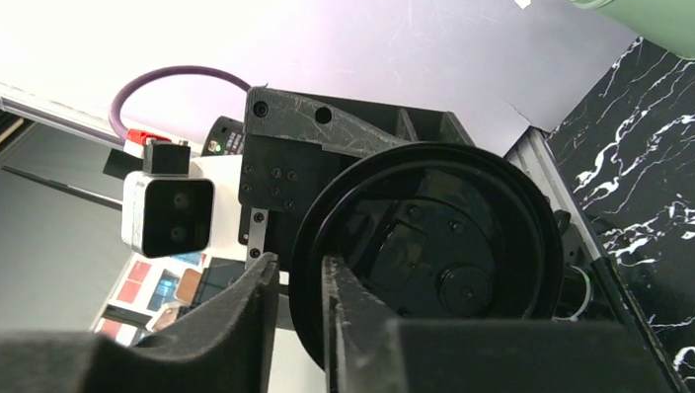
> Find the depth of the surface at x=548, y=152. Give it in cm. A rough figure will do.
That's 67 centimeters.
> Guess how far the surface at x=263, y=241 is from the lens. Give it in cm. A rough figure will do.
Looks like 23 centimeters.
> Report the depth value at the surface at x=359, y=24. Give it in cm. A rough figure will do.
62 centimeters or so.
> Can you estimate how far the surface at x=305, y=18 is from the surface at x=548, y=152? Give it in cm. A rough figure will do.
My estimate is 41 centimeters.
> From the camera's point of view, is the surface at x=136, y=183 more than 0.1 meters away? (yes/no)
yes
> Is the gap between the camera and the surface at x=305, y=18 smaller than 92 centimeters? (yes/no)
yes
